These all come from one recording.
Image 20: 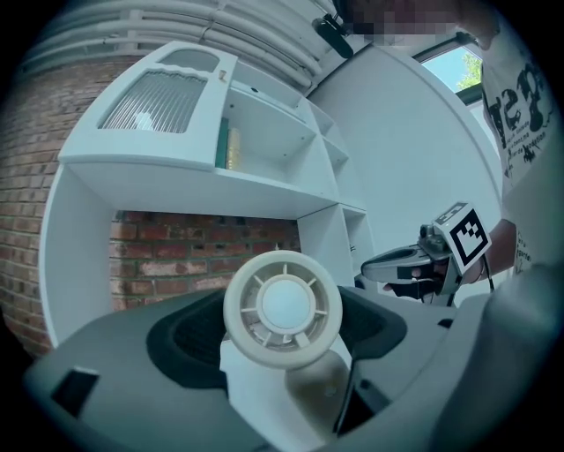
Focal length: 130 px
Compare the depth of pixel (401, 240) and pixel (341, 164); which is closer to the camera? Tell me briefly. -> Pixel (401, 240) is closer to the camera.
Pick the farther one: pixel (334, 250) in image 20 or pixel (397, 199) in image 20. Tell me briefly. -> I'd go with pixel (397, 199) in image 20.
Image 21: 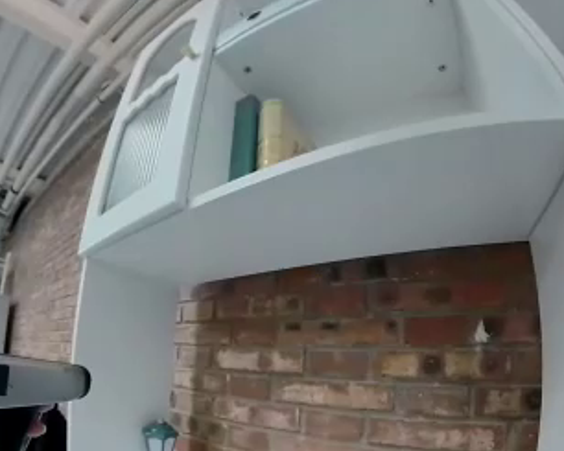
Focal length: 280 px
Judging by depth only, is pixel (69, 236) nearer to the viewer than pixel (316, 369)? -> nope
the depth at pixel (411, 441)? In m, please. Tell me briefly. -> Pixel (411, 441) sits about 0.365 m away.
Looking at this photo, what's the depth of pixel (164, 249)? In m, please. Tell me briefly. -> Around 0.464 m.
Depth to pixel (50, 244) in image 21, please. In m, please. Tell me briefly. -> 1.610 m.
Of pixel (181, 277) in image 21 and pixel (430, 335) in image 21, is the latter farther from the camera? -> nope
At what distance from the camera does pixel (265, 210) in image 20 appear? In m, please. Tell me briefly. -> Roughly 0.469 m from the viewpoint.
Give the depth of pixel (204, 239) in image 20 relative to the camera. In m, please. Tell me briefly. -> 0.466 m or so.
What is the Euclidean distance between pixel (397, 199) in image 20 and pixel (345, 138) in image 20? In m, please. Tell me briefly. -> 0.556 m or so.
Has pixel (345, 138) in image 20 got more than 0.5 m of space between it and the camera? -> yep
